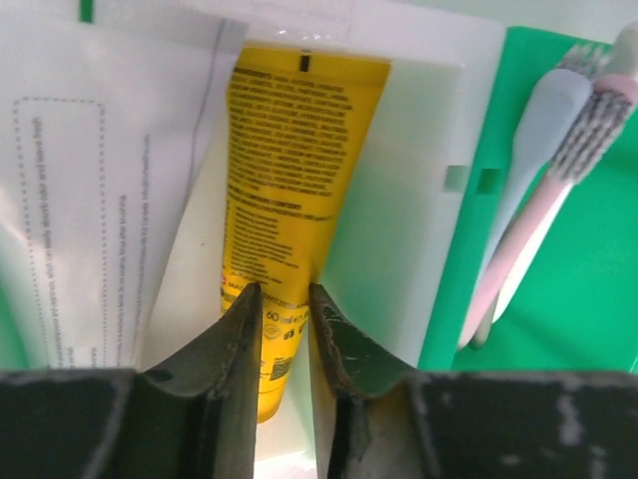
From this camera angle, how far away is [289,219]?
0.406 ft

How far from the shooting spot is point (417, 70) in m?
0.10

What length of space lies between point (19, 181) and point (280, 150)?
6.1 centimetres

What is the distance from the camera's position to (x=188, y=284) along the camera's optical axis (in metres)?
0.17

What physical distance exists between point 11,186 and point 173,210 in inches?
1.21

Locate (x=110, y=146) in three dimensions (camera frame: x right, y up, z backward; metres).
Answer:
(-0.038, 0.017, -0.076)

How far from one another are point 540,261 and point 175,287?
0.16 meters

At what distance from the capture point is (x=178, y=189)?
3.54 inches

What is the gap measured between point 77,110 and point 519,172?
0.09 metres

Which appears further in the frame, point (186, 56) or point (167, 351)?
point (167, 351)

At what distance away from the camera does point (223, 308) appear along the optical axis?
0.528ft

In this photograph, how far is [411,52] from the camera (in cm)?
9.1

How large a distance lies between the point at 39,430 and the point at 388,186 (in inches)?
3.70

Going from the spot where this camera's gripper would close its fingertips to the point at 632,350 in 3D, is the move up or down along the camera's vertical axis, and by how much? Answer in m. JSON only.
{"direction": "down", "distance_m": 0.025}

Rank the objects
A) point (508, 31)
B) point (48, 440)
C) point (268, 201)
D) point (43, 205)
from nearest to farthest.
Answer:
point (48, 440) → point (43, 205) → point (508, 31) → point (268, 201)

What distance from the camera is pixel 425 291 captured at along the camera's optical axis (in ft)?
0.38

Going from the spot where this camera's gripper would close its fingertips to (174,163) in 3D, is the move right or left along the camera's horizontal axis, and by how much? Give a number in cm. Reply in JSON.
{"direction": "left", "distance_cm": 1.7}

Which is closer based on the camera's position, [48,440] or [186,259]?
[48,440]

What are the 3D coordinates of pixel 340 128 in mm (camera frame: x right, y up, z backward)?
(5, 28, -109)

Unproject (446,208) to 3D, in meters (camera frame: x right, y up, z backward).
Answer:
(0.030, 0.008, -0.106)

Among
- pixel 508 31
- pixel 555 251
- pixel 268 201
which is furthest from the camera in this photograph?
pixel 555 251

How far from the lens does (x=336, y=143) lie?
0.11 meters

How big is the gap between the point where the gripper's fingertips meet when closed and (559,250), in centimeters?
12.8

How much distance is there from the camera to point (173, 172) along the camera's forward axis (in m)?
0.09

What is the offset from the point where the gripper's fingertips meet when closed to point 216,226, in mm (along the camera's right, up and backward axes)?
(-28, 23, -15)

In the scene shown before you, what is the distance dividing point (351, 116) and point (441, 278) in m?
0.05

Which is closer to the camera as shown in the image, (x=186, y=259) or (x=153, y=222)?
(x=153, y=222)
